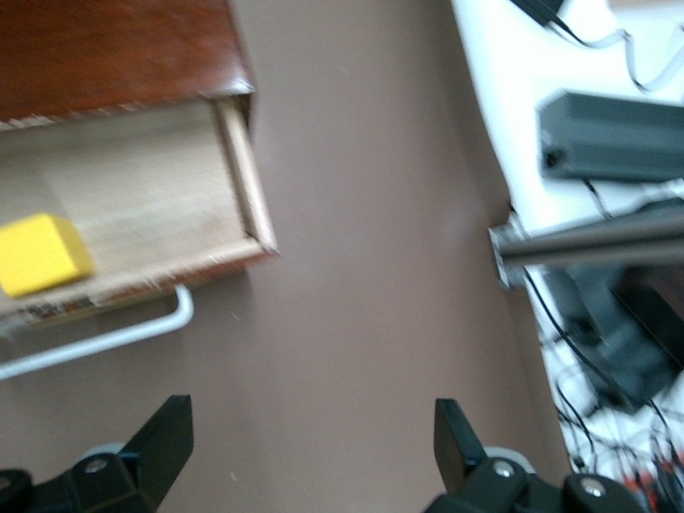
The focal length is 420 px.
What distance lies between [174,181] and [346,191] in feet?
0.748

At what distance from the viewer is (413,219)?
1.838ft

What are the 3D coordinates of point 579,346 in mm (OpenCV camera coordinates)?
(339, 128, 592)

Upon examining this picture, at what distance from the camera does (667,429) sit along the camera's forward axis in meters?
0.602

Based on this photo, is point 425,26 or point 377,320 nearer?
point 377,320

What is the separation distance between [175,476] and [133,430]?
391 millimetres

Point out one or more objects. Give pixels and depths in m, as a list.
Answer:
- block (41,255): 0.308 m
- tray (150,192): 0.369 m
- grey box (609,134): 0.568 m
- handle (108,340): 0.336 m

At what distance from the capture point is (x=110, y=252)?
36.0 cm

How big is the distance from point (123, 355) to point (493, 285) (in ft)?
1.577

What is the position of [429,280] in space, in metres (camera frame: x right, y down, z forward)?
(0.114, 0.030, 0.561)

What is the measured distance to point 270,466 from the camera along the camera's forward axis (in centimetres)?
49.4

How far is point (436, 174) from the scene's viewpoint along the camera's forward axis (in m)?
0.573

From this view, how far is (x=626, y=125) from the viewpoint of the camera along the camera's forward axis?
22.73 inches

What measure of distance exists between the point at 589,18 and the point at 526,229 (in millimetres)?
346

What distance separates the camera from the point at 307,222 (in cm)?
52.3

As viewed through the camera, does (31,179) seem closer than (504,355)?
Yes

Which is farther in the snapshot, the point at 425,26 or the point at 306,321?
the point at 425,26

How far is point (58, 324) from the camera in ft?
1.468
